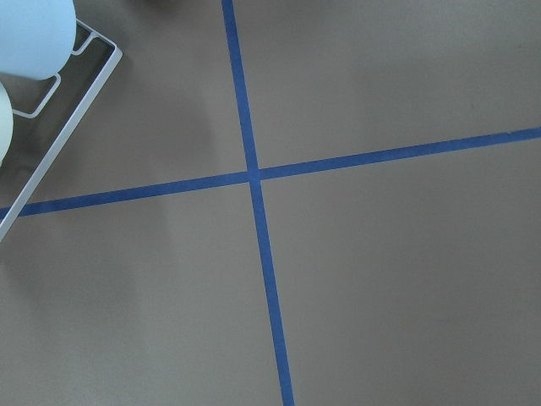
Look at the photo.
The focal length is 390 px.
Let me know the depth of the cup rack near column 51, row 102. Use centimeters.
35.2
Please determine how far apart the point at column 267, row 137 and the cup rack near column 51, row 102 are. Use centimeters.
19.6
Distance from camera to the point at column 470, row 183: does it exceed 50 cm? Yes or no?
no
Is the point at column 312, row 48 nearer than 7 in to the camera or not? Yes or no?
no
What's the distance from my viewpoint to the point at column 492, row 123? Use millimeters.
362
